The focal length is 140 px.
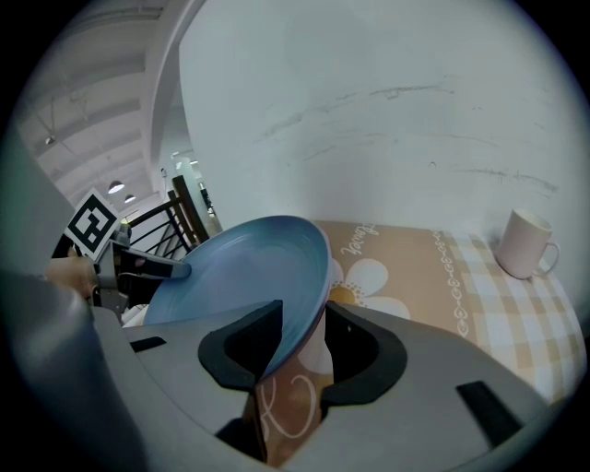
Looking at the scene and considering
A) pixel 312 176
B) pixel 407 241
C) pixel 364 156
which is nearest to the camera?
pixel 407 241

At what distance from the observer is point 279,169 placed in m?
0.400

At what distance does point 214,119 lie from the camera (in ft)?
1.445

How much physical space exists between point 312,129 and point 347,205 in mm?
205

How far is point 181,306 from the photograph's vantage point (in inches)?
5.90

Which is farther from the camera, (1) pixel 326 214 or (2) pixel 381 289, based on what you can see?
(1) pixel 326 214

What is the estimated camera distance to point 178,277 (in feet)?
0.528

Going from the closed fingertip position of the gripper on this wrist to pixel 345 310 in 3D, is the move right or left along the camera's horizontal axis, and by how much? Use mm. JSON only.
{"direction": "right", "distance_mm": 37}

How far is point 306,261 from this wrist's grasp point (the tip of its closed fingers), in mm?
53

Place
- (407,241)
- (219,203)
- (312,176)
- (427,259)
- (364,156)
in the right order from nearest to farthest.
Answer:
(427,259) → (407,241) → (364,156) → (312,176) → (219,203)

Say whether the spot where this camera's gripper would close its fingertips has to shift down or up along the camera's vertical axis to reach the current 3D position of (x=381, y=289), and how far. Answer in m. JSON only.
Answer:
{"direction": "down", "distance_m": 0.022}

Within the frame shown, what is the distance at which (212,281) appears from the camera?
0.591 feet

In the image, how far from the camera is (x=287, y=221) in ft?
0.625

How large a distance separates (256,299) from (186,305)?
0.113 metres

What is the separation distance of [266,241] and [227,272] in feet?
0.251

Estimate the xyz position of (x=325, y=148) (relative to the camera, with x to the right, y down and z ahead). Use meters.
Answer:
(0.060, -0.202, 0.298)

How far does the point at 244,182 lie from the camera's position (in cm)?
52.2

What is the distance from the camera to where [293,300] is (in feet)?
0.444

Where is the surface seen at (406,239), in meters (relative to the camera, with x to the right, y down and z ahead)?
(0.209, 0.010, 0.238)

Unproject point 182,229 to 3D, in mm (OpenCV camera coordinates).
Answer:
(-2537, -109, 2488)

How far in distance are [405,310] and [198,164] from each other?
3.520 feet

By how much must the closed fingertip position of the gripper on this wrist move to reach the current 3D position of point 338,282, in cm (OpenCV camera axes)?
(6.4, 1.9, 9.0)

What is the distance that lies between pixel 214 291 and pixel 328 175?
335mm

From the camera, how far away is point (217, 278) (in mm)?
183

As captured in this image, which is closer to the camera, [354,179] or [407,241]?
[407,241]

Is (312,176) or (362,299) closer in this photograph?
(362,299)

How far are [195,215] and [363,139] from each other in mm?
2069
